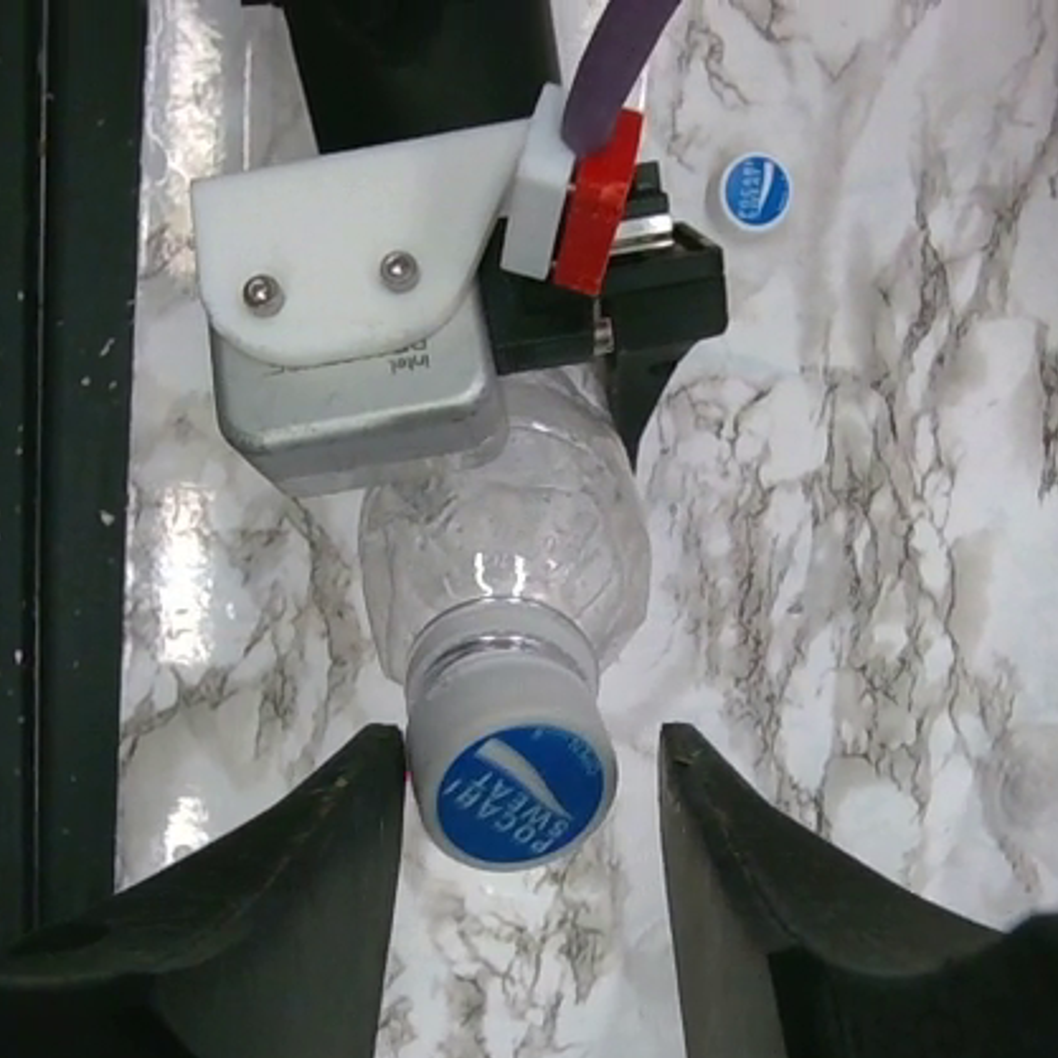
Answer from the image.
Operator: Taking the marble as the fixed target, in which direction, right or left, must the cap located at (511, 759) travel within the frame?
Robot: Right
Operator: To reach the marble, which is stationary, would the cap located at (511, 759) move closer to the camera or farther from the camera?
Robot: Farther
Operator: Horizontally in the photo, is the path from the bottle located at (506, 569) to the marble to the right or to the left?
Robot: Right
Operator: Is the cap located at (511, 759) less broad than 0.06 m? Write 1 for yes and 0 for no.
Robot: 1
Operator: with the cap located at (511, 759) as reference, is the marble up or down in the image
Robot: Up
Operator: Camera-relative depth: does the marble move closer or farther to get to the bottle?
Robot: Closer
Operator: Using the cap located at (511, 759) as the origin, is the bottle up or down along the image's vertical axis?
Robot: Up
